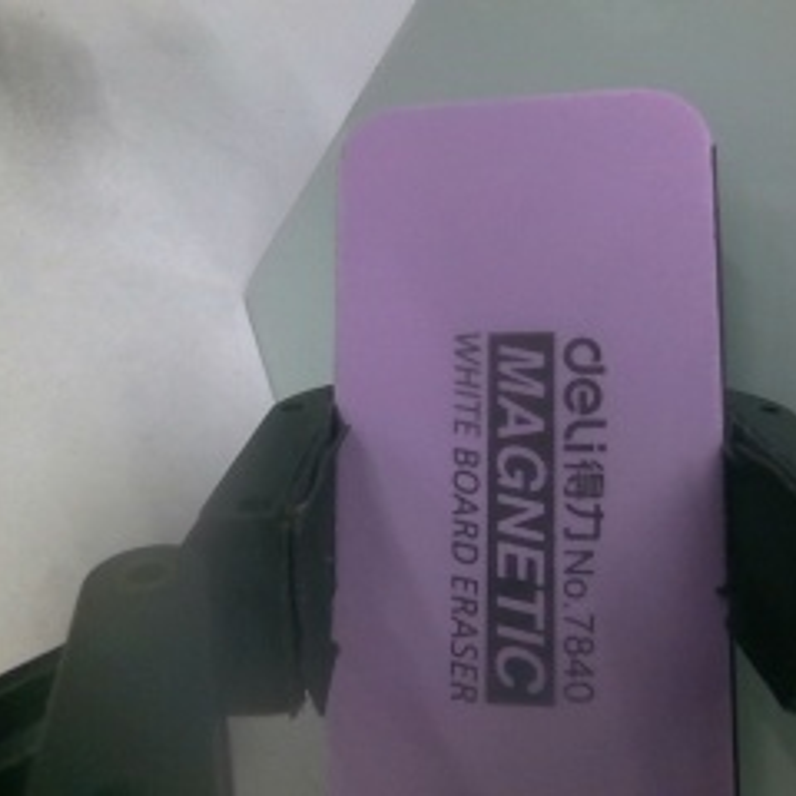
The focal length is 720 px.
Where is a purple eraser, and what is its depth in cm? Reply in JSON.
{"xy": [532, 681], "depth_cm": 7.7}
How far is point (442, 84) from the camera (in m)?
0.163
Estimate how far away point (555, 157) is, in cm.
8.2
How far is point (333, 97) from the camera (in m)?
0.310
